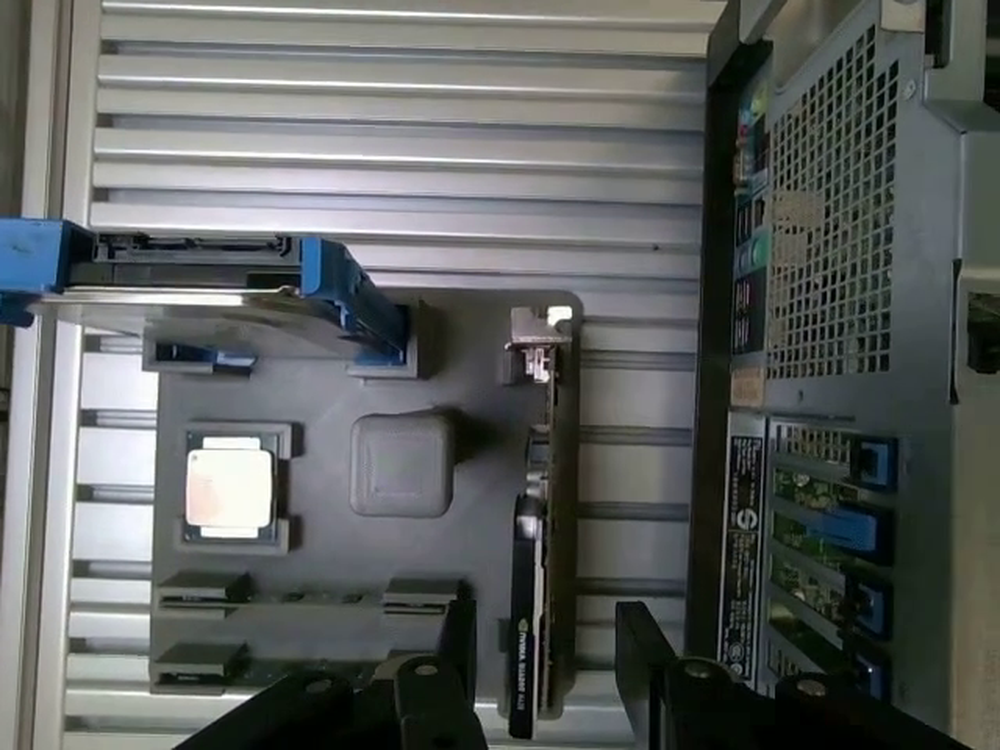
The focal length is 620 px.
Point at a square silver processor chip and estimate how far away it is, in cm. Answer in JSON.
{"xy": [230, 480], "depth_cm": 29.7}
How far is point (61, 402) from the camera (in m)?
0.321
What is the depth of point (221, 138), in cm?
32.7
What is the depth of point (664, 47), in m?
0.324
